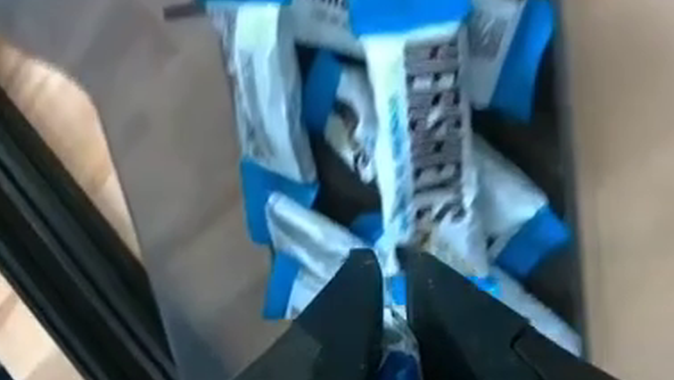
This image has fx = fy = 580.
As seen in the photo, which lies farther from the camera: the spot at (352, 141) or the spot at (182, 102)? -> The spot at (182, 102).
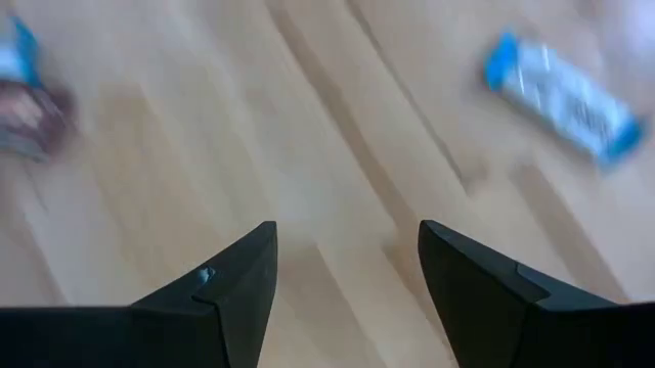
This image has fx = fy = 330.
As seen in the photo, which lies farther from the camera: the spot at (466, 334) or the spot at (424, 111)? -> The spot at (424, 111).
